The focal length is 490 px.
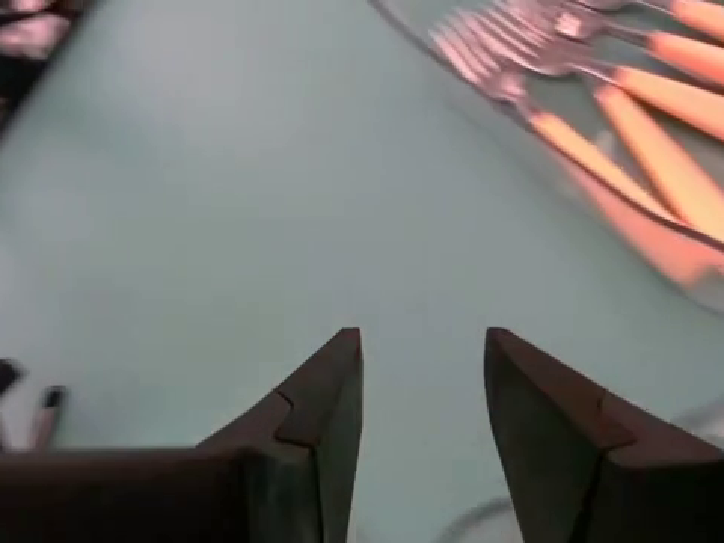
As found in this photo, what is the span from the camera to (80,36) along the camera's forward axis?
1.725 feet

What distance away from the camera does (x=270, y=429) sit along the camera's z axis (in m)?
0.062

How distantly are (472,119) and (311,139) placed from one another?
11.4cm

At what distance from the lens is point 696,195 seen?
0.213 m

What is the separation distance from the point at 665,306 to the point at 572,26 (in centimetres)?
16.4

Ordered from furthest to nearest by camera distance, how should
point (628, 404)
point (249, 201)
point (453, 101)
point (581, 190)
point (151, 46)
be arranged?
point (151, 46)
point (249, 201)
point (453, 101)
point (581, 190)
point (628, 404)

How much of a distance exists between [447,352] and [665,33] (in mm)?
196

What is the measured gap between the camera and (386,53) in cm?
33.2

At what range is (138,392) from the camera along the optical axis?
352 mm

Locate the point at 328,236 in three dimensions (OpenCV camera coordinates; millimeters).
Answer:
(-21, -23, 314)

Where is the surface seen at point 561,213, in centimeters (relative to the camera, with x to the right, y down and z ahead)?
(10.4, -3.0, 25.0)

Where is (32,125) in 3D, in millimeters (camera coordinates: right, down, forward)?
(-347, -153, 521)

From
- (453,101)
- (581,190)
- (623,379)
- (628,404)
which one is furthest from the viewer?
(453,101)

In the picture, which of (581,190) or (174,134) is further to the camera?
(174,134)

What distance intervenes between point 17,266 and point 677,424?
0.531 m

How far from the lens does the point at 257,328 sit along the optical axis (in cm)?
32.0

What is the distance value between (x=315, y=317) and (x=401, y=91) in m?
0.156

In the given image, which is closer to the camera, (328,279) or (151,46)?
(328,279)

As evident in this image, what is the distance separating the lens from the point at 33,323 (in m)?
0.428

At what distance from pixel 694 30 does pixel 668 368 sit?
16.8 cm

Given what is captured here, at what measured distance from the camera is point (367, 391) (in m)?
0.274

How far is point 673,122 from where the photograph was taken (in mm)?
232

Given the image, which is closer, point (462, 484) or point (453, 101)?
point (462, 484)
